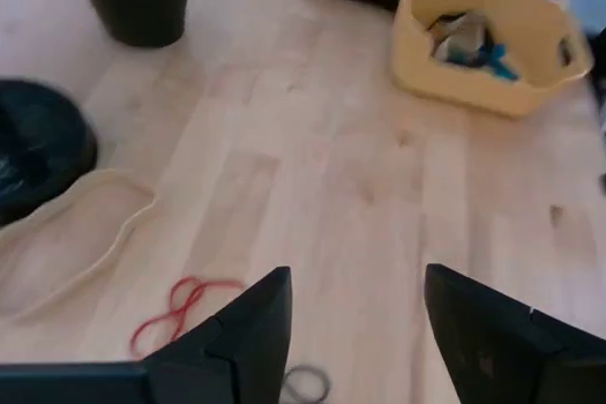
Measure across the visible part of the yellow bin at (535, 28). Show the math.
Actual size ≈ 21.2 cm
Edges: (393, 58), (591, 58)
Size in the image = 591 - 393 = 198 px
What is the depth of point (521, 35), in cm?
46.9
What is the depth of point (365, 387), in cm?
27.3
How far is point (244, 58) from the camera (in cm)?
41.0
